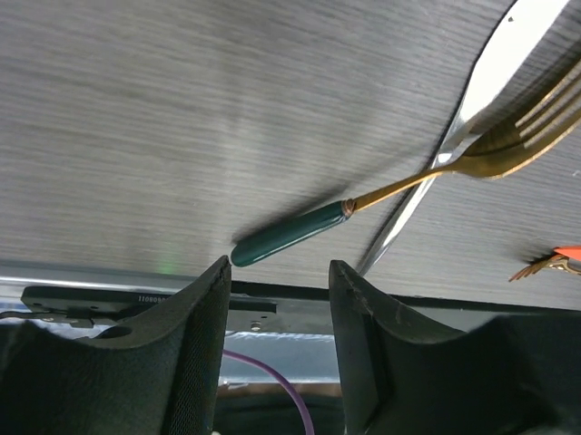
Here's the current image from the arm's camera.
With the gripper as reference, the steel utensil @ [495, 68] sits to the right.
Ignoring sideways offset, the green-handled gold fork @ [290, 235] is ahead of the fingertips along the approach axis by 0.031 m.
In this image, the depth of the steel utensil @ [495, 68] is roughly 0.115 m.
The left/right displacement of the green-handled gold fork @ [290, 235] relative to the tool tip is 0.003 m right.
